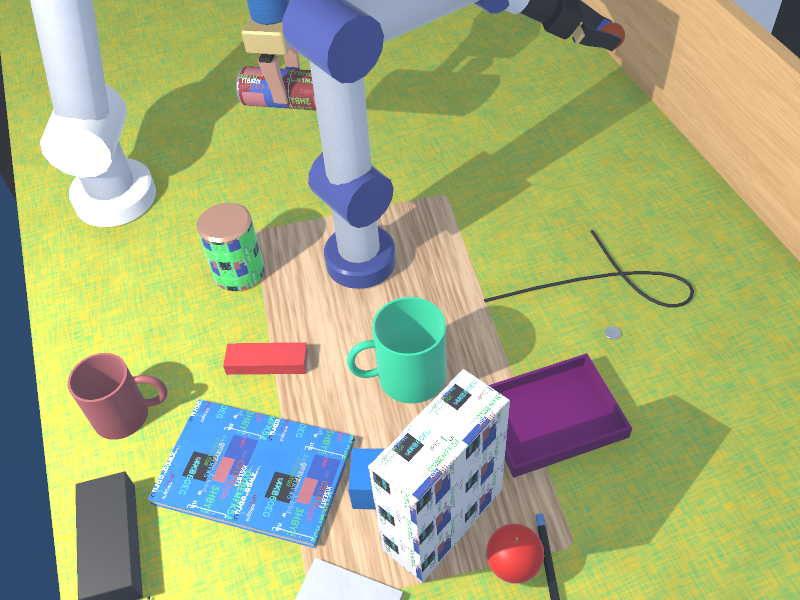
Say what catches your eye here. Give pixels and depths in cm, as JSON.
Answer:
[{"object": "tray", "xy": [559, 414], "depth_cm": 103.6}]

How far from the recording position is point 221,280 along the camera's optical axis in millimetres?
1175

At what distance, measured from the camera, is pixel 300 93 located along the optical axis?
1128mm

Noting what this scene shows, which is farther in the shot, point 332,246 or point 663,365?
point 332,246

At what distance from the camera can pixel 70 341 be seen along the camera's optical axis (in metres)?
1.152

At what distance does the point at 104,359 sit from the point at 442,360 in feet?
1.362

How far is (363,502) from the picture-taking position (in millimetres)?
959

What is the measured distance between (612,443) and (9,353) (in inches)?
46.68

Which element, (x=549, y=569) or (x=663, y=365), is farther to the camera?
(x=663, y=365)

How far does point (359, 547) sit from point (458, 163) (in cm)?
64.6

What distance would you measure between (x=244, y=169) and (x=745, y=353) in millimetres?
797

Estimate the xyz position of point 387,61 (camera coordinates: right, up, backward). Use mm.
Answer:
(-23, 430, -1514)

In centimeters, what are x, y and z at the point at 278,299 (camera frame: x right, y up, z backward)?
(-17.1, 0.1, -117.9)

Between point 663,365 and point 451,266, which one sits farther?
point 451,266

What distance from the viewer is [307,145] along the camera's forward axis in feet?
4.533

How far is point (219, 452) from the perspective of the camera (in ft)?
3.335

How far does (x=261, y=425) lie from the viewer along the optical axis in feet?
3.403

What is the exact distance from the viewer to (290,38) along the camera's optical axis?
3.013ft
